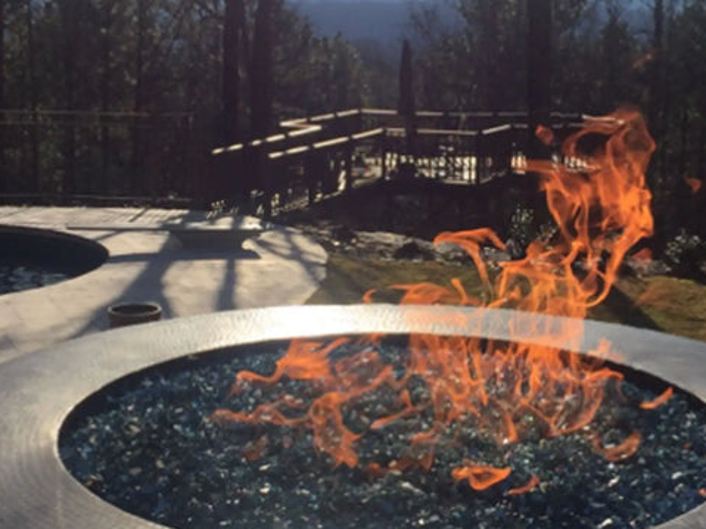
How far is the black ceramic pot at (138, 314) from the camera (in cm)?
551.6
